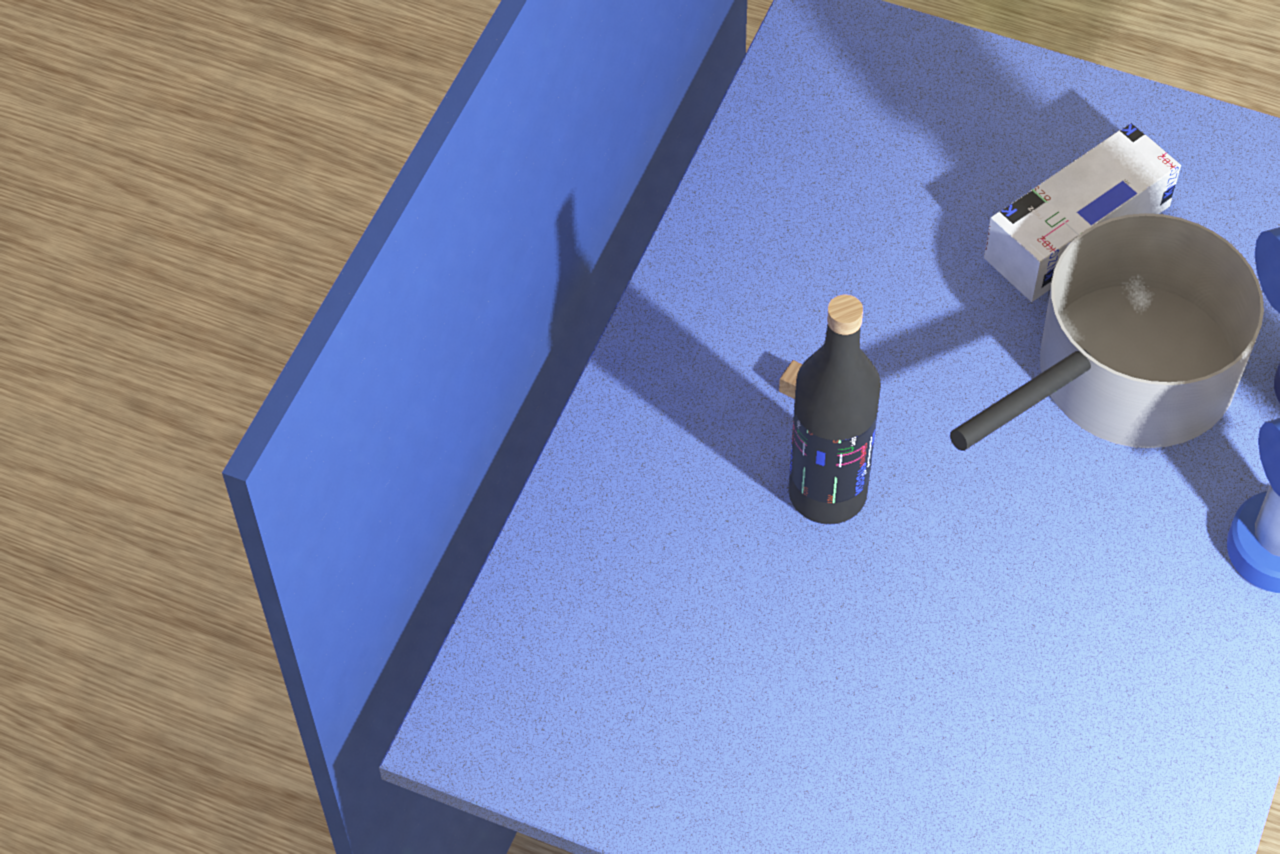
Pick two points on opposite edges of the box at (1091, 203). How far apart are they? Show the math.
Actual size ≈ 20.8 cm
Opposite edges: (997, 269), (1165, 152)
Apparent size = √((1165 − 997)² + (269 − 152)²) = 205 px
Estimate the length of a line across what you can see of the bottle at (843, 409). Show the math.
Actual size ≈ 7.4 cm
Opposite edges: (794, 405), (877, 413)
Apparent size = √((877 − 794)² + (413 − 405)²) = 83 px
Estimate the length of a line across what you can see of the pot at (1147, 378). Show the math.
Actual size ≈ 19.9 cm
Opposite edges: (1046, 315), (1216, 422)
Apparent size = √((1216 − 1046)² + (422 − 315)²) = 201 px
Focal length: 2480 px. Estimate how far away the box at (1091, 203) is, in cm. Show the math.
Depth = focal length × actual size / apparent size = 2480 × 20.8 / 205 = 251.6 cm
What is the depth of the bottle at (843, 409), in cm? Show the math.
Depth = focal length × actual size / apparent size = 2480 × 7.4 / 83 = 221.1 cm
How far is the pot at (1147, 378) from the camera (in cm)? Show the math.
Depth = focal length × actual size / apparent size = 2480 × 19.9 / 201 = 245.5 cm
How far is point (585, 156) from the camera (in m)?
2.40
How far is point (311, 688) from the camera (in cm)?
213.1
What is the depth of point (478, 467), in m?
2.40
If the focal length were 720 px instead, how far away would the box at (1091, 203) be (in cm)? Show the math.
Depth = focal length × actual size / apparent size = 720 × 20.8 / 205 = 73.1 cm
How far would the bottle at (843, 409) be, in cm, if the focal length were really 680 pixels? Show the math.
Depth = focal length × actual size / apparent size = 680 × 7.4 / 83 = 60.6 cm
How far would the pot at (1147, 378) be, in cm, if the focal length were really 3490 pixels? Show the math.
Depth = focal length × actual size / apparent size = 3490 × 19.9 / 201 = 345.5 cm
